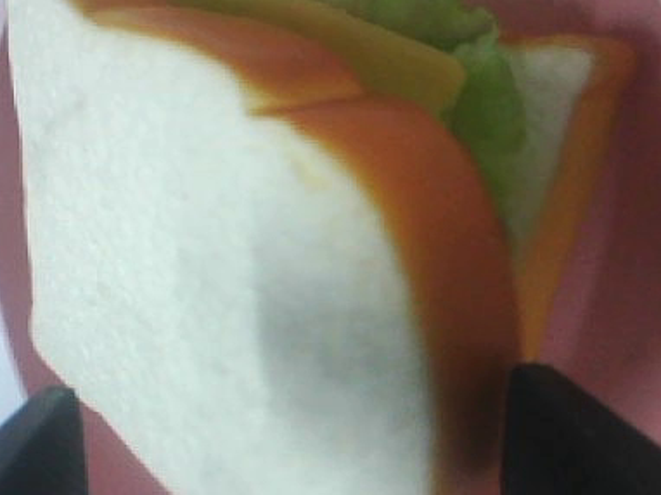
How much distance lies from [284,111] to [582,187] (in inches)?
2.60

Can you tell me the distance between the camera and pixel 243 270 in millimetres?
120

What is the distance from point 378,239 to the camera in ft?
0.35

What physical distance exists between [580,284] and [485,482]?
0.06 m

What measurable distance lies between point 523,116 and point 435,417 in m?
0.06

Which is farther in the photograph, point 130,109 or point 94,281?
point 94,281

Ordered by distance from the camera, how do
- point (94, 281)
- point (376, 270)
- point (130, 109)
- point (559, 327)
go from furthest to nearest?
1. point (559, 327)
2. point (94, 281)
3. point (130, 109)
4. point (376, 270)

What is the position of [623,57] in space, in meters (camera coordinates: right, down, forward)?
(0.049, -0.032, 0.149)

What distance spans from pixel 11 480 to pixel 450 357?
54 millimetres

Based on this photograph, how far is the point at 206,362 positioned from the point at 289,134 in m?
0.04

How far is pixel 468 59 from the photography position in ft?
0.50

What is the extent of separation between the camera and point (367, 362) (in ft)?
0.37

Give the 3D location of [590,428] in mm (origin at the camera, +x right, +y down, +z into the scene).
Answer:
(29, 20, 100)

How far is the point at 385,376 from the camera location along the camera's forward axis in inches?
4.39

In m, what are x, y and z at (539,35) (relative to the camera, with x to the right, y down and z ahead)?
(0.039, -0.040, 0.166)

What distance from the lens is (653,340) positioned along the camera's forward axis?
0.16 metres

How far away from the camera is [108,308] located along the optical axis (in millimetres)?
153

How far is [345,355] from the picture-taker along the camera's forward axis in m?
0.11

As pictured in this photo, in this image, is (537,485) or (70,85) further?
(70,85)

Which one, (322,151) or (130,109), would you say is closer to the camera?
(322,151)

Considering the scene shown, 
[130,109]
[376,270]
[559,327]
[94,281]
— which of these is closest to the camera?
[376,270]

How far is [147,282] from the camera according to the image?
13.9cm

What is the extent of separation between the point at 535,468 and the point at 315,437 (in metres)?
0.03
